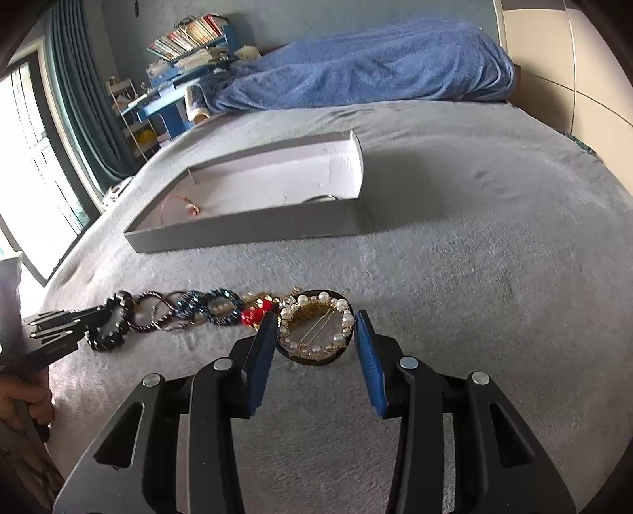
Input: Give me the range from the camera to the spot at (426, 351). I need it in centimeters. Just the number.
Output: 12
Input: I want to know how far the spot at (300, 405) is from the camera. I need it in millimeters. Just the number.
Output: 117
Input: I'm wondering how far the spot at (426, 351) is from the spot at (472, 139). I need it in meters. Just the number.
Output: 0.41
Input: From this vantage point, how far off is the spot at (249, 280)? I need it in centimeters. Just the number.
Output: 20
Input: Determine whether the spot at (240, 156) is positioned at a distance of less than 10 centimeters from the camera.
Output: No.
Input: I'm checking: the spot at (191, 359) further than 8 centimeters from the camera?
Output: Yes.
